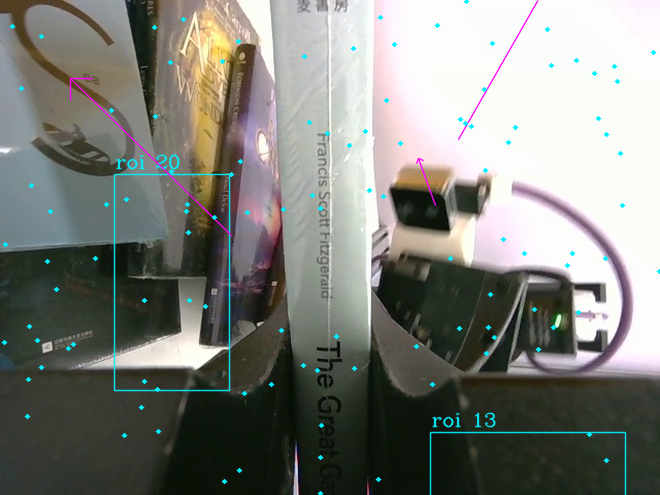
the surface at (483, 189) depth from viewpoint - 28 centimetres
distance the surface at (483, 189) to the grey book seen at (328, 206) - 22 centimetres
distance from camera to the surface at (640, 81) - 59 centimetres
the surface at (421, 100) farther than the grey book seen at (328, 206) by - 62 centimetres
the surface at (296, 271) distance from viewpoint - 8 centimetres
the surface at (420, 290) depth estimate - 27 centimetres
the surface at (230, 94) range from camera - 28 centimetres
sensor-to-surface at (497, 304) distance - 23 centimetres
